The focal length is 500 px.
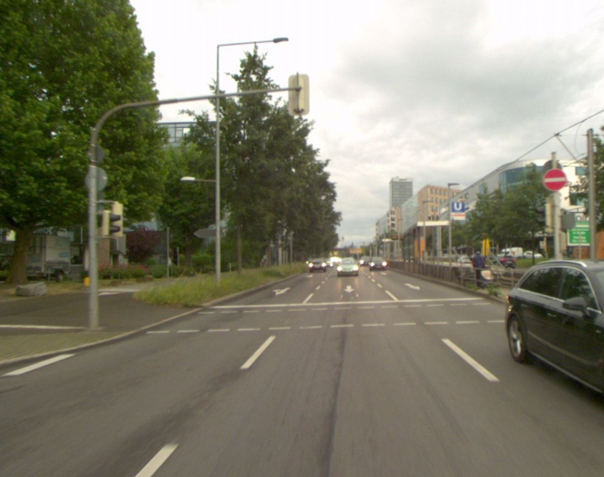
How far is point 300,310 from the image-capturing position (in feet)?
53.2

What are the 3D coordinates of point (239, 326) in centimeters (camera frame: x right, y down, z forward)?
(-150, 225, 1281)

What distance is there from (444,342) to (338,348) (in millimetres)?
2028

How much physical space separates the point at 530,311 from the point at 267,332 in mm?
6902

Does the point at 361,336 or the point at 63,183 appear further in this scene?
the point at 63,183

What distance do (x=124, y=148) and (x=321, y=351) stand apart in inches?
785

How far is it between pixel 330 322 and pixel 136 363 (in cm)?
569

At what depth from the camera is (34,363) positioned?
9072 mm

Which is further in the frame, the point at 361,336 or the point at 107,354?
the point at 361,336

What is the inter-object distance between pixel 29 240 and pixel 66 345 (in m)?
16.8

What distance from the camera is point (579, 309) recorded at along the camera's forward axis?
657 cm

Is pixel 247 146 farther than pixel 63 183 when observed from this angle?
Yes

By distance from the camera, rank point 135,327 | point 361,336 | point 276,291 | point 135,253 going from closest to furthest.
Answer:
point 361,336, point 135,327, point 276,291, point 135,253

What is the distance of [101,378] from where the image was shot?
781 cm

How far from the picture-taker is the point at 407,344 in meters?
9.26

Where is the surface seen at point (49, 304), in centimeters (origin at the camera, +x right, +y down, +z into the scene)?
(-869, 233, 1834)

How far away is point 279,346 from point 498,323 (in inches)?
165

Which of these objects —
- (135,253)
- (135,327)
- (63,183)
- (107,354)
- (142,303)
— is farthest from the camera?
(135,253)

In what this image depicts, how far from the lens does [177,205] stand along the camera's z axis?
4686cm

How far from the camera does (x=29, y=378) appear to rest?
8086 mm

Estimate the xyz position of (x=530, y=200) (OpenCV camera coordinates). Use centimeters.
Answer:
(3041, -503, 6445)

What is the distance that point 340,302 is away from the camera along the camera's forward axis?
1781cm

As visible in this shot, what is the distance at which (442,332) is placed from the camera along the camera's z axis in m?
10.6
